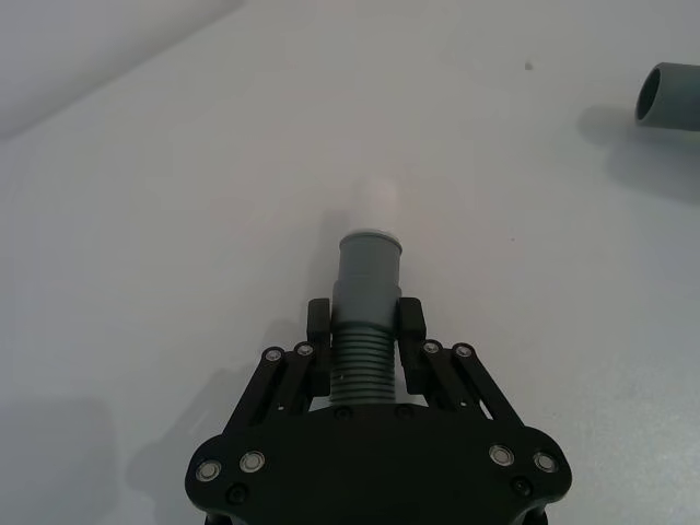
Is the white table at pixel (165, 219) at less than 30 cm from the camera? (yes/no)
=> Yes.
